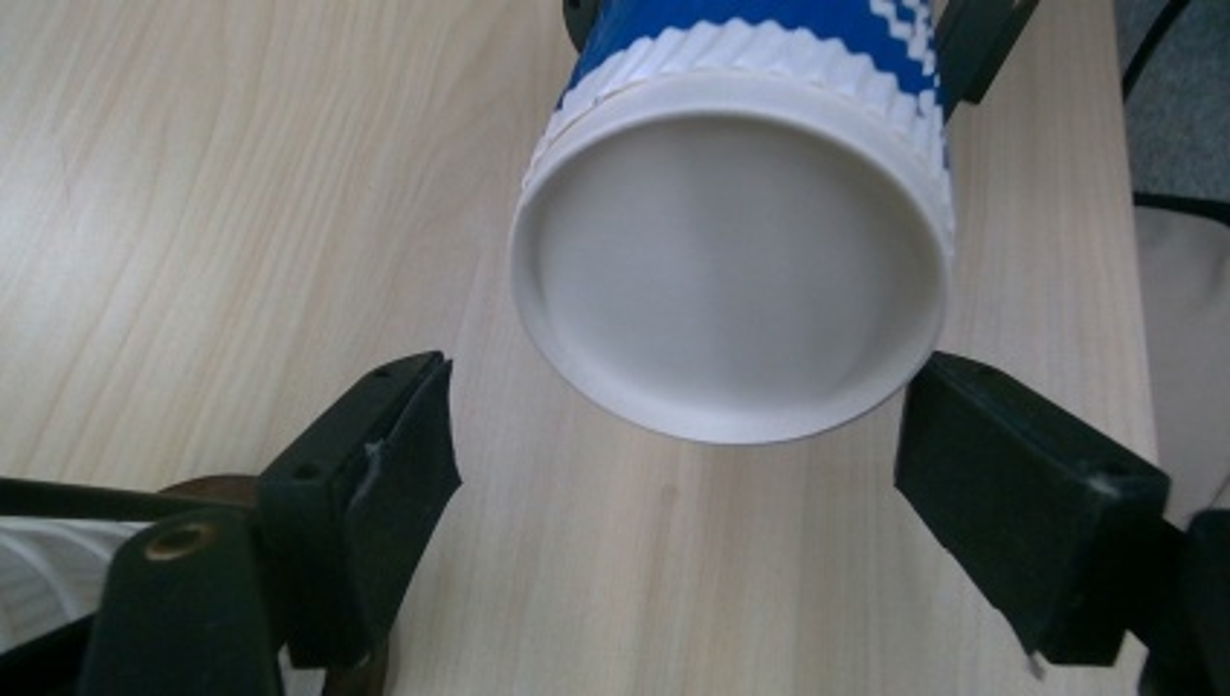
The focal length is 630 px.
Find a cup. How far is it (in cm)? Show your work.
Position in the image: (732, 250)
Endpoints: (514, 221), (952, 221)
Size in the image = 952 − 514 = 438 px
Actual size ≈ 5.3 cm
Depth = focal length × actual size ÷ size in the image = 630 × 5.3 ÷ 438 = 7.6 cm
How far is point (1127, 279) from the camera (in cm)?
21.6
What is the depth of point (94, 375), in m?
0.226
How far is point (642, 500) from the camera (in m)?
0.203
